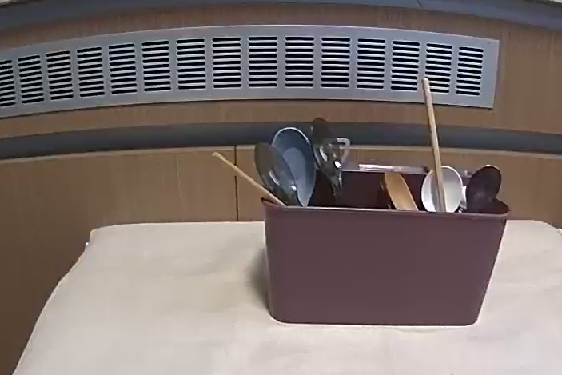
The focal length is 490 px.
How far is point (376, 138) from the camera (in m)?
0.524
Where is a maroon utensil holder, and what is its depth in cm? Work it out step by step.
Location: (340, 265)
Opposite edges: (265, 246), (497, 250)
Apparent size = √((497 - 265)² + (250 - 246)²) = 232 px
Actual size ≈ 17.3 cm
Depth = focal length × actual size / apparent size = 490 × 17.3 / 232 = 36.5 cm
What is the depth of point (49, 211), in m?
0.537
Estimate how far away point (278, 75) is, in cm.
47.9
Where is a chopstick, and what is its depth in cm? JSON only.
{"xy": [269, 197], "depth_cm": 34.5}
